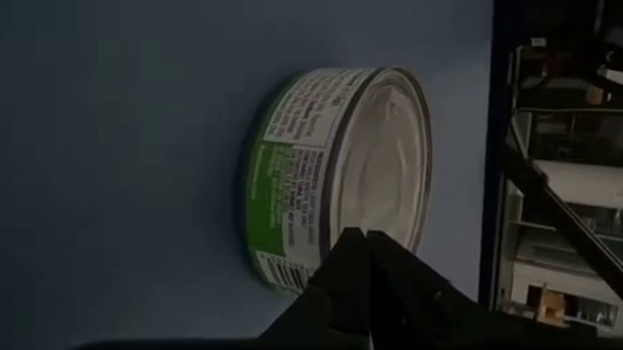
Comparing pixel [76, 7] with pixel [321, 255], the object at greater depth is pixel [321, 255].
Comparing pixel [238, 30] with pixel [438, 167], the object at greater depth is pixel [438, 167].
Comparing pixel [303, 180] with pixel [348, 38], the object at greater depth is pixel [348, 38].
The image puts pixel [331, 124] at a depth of 12 cm.
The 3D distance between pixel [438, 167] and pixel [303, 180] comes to 20 cm.
